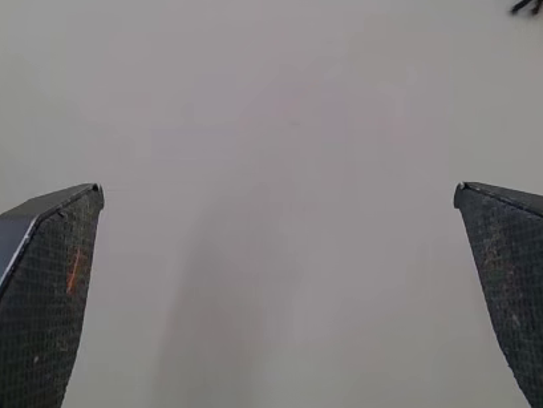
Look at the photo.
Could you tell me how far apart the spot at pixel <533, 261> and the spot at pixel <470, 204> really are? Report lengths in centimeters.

Roughly 2.3cm

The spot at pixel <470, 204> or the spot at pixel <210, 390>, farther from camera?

The spot at pixel <210, 390>

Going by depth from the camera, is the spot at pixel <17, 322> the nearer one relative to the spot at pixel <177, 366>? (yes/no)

Yes

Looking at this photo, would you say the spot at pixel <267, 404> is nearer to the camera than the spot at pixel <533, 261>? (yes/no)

No

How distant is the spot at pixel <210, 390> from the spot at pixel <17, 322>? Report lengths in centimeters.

Roughly 8.0cm

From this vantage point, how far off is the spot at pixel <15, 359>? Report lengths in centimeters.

Roughly 6.2cm

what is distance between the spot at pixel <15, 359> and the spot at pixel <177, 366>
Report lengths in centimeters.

Roughly 7.7cm

